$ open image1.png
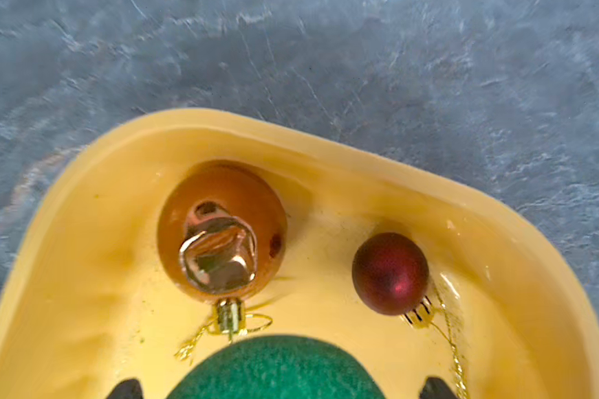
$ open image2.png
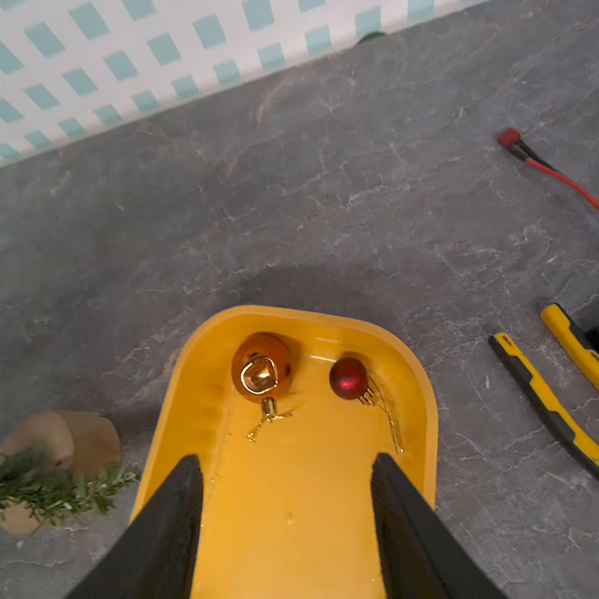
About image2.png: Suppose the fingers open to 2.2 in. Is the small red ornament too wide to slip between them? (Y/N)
N
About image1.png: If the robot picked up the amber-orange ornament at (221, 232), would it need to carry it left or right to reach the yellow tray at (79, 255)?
Left
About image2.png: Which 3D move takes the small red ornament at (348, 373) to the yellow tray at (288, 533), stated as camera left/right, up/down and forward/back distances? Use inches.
1.6 in to the left, 4.1 in down, 0.0 in back
